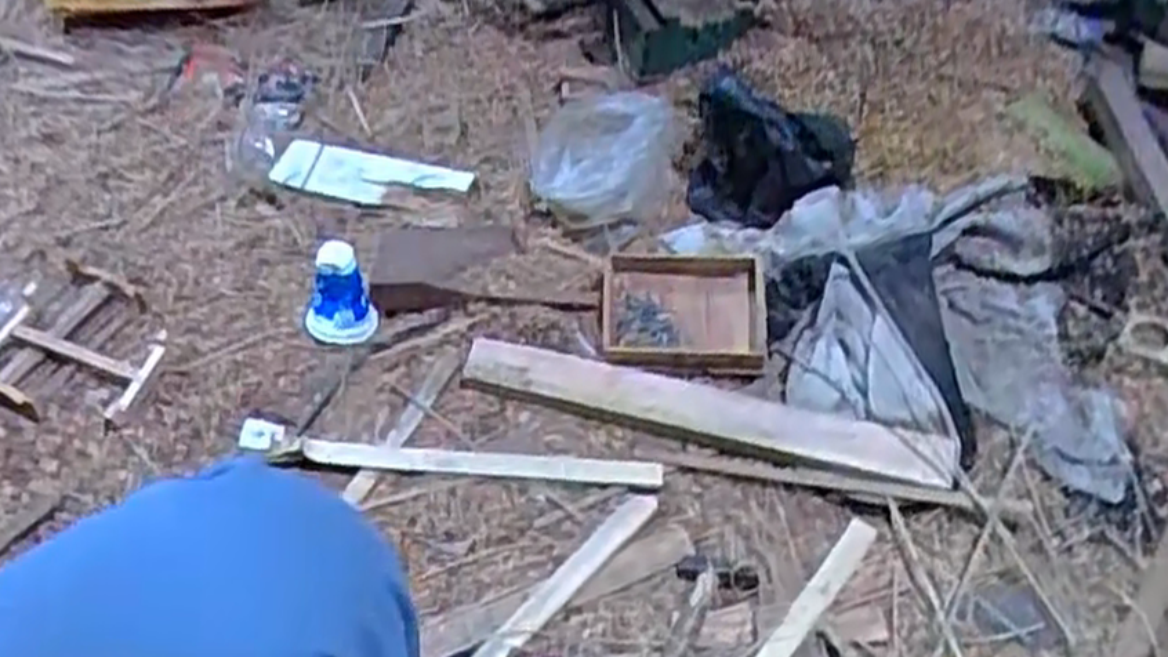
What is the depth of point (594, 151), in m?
1.128
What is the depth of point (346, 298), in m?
1.024
